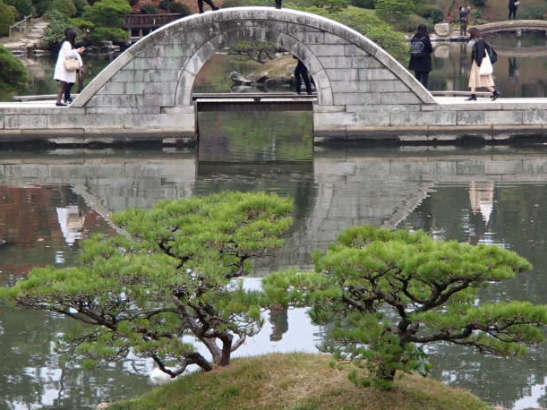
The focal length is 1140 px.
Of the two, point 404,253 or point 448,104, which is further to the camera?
point 448,104

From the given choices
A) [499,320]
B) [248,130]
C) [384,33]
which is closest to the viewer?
[499,320]

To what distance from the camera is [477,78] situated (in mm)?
25561

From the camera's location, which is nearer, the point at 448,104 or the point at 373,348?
the point at 373,348

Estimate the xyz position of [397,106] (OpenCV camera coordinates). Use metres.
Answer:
(2.74, -2.18, 25.18)

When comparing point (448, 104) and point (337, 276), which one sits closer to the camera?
point (337, 276)

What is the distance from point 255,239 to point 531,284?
5.97 m

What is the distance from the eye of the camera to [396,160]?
23.5 metres

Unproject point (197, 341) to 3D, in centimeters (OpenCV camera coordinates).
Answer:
(-80, 143, 1199)

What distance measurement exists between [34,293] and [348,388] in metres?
2.57

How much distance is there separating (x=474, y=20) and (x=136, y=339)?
6076 centimetres

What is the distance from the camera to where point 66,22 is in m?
52.6

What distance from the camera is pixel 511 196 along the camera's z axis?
19890 millimetres

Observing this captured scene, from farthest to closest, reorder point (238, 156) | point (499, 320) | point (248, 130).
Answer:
point (248, 130), point (238, 156), point (499, 320)

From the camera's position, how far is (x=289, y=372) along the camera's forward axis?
30.9 feet

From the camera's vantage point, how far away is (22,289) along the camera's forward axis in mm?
8705

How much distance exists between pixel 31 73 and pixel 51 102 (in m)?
18.2

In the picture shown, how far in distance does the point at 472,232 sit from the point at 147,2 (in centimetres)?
4499

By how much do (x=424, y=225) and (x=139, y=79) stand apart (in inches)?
381

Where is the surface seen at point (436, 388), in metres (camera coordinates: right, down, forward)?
(1.34, 1.51, 9.37)

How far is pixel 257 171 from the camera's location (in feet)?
74.4

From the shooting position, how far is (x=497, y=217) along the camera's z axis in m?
18.1

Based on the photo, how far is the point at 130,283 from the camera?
886 cm
